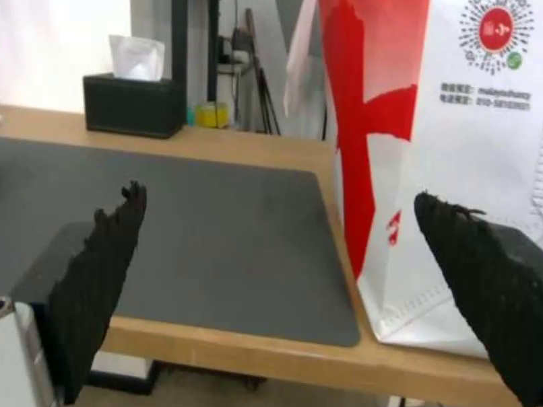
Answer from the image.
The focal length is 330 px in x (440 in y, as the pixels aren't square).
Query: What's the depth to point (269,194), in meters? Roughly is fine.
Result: 0.52 m
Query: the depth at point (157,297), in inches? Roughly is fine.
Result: 12 in
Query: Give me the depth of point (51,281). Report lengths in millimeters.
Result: 77 mm
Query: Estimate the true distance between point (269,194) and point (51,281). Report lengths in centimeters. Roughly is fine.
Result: 45 cm
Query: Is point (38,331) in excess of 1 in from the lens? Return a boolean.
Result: true
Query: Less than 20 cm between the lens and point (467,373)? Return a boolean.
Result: false
